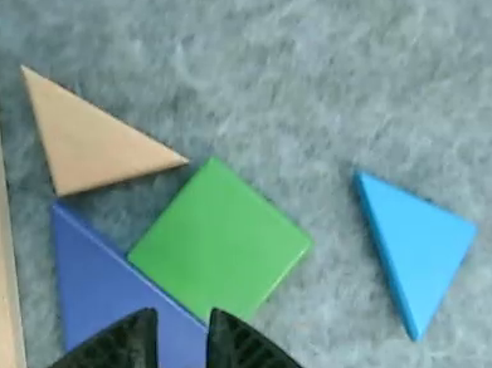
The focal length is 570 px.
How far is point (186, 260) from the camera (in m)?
0.15
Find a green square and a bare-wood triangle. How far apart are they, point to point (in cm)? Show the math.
Green square: at (220, 240), depth ≈ 14.6 cm
Bare-wood triangle: at (89, 146), depth ≈ 14.3 cm
Difference across the image ≈ 4.1 cm
Depth difference = 14.6 − 14.3 = 0.3 cm
Distance = √(difference across the image² + depth difference²) = √(4.1² + 0.3²) = 4.1 cm
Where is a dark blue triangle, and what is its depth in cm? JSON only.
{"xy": [97, 289], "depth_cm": 14.7}
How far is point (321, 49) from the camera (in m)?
0.15
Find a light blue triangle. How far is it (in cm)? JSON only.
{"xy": [417, 246], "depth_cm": 14.8}
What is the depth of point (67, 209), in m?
0.15
